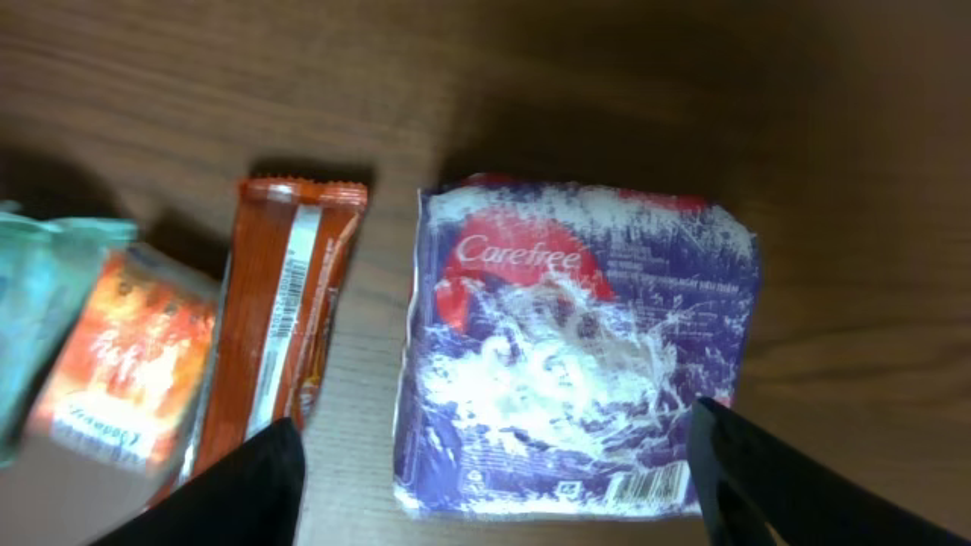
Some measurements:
**Question:** Please work out how wide the packet at pixel x=587, y=281 is.
**Answer:** About 0.117m

**Question:** please estimate depth for the packet at pixel x=587, y=281
**Answer:** About 0.160m

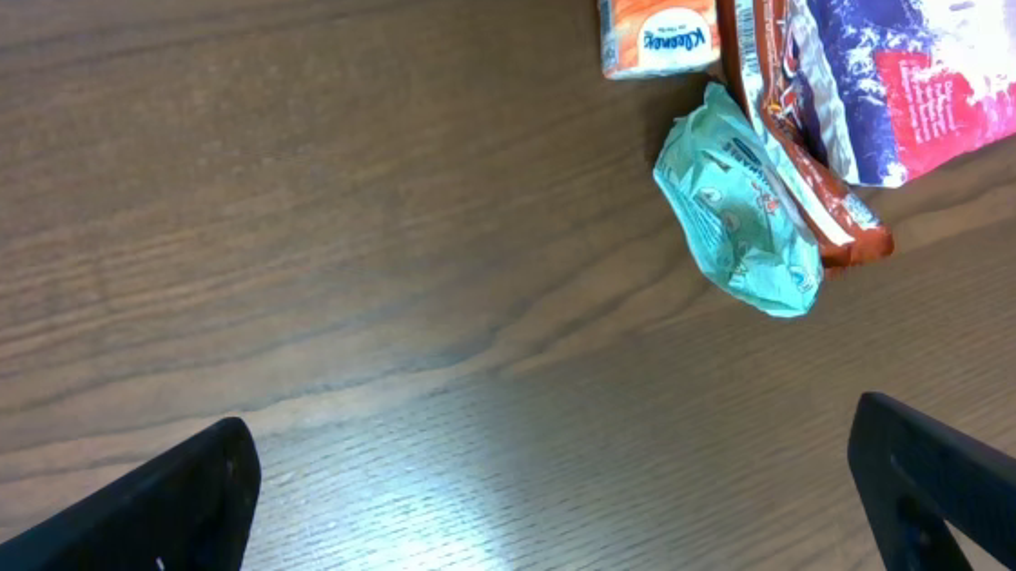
**Question:** Please work out how wide the teal packet is.
**Answer:** About 0.053m

**Question:** please estimate depth for the teal packet
**Answer:** About 0.280m

